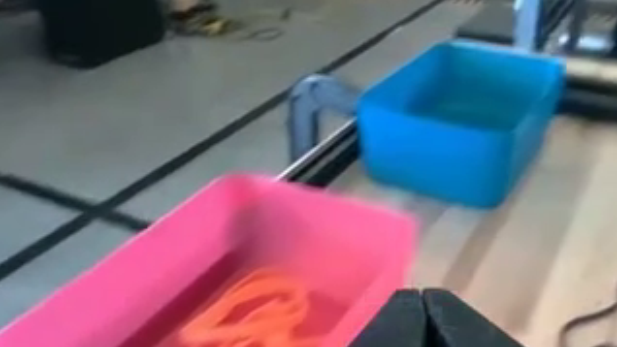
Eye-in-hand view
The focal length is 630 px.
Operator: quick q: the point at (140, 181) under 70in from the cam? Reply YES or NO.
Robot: NO
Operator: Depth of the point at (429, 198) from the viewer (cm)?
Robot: 47.7cm
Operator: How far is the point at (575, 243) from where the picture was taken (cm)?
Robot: 41.7cm
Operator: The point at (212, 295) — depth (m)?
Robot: 0.380m
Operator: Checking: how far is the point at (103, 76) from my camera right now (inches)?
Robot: 128.3in
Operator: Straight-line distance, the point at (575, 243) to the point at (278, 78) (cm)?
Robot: 280.8cm
